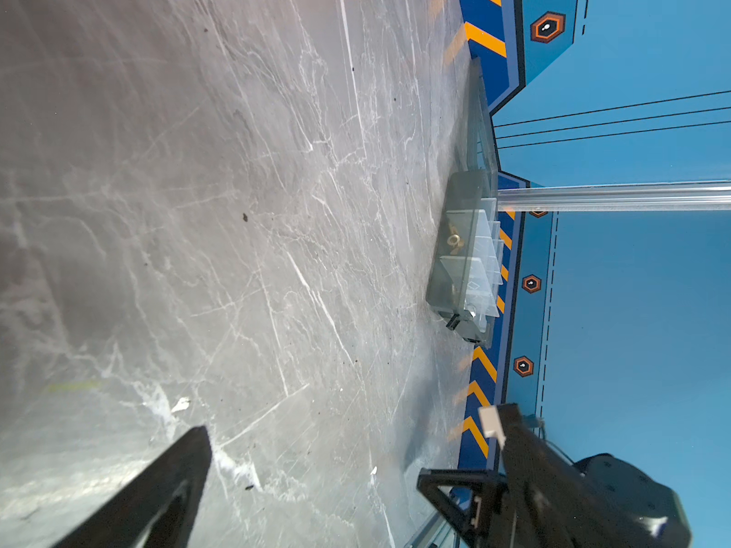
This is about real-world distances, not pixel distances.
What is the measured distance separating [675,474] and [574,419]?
0.562 feet

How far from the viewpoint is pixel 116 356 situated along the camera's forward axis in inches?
4.58

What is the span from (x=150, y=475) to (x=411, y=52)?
366 mm

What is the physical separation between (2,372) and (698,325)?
97.2 cm

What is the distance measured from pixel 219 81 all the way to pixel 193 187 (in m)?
0.05

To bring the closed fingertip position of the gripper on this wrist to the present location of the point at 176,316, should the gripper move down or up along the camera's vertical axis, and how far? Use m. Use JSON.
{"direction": "up", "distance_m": 0.032}

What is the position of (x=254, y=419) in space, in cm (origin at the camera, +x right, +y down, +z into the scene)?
(-6.5, 7.9, 17.8)

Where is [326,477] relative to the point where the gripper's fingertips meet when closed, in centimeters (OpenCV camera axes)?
(-2.8, 10.4, 15.4)

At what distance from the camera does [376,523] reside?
341 mm

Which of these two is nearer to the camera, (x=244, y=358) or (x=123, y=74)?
(x=123, y=74)

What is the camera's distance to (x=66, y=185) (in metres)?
0.10

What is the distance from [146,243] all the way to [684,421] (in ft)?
3.03

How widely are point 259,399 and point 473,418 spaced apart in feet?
2.39

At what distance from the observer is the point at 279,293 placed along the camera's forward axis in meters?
0.19

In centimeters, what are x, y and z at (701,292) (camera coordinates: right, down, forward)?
(69.9, 3.5, 65.8)

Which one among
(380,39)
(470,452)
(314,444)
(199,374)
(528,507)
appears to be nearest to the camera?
(528,507)

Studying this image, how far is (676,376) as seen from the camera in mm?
647

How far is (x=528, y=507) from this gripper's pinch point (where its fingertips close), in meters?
0.05

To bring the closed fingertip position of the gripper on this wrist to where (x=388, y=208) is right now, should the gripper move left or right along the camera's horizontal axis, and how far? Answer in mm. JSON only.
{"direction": "right", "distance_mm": 25}

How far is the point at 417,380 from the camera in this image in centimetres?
41.9

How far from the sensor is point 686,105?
0.51m

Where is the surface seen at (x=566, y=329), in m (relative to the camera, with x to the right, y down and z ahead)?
(0.480, 0.122, 0.749)

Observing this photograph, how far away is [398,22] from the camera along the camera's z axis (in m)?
0.28

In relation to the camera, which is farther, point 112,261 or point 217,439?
point 217,439

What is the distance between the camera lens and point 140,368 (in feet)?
0.41

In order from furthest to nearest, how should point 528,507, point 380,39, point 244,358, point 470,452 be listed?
point 470,452, point 380,39, point 244,358, point 528,507

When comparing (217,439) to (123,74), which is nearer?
(123,74)
